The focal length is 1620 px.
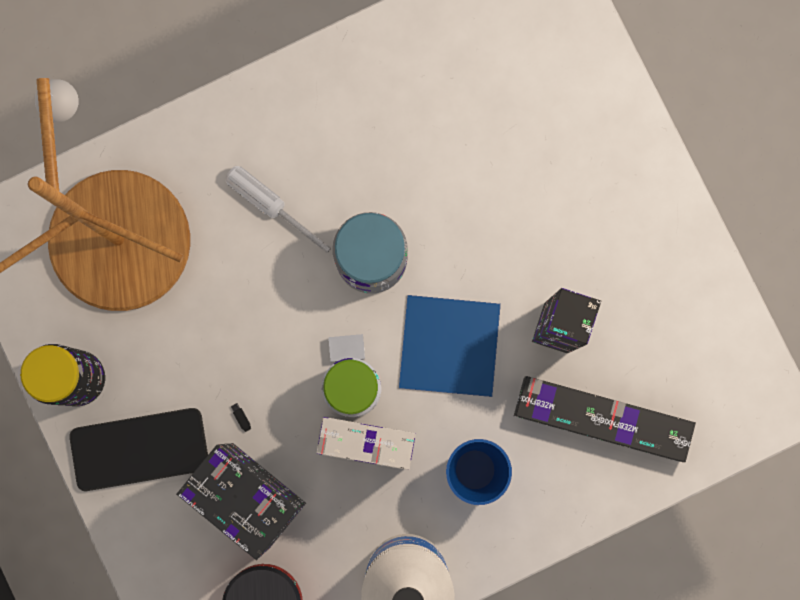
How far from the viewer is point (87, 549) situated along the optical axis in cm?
240.8

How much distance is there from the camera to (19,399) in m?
2.43

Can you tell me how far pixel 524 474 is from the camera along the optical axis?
1768 millimetres

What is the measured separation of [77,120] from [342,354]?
0.88m

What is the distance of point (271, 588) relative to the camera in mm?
1724

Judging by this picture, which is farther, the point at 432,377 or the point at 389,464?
the point at 432,377

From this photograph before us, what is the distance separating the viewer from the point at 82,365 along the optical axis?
64.98 inches

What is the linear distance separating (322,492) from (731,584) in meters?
0.88

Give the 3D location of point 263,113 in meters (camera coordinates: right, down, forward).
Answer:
(-0.152, -0.207, 1.800)

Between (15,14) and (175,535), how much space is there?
104.8 centimetres

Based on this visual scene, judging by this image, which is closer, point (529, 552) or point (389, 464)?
point (389, 464)

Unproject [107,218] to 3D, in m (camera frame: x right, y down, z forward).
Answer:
(-0.320, -0.089, 1.777)

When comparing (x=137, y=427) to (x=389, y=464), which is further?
(x=137, y=427)

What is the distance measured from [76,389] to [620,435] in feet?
1.88

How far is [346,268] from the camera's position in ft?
5.50

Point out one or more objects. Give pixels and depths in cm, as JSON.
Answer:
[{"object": "box", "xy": [604, 419], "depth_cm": 173.4}]

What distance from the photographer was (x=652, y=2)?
8.115 ft

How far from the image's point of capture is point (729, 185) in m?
2.45
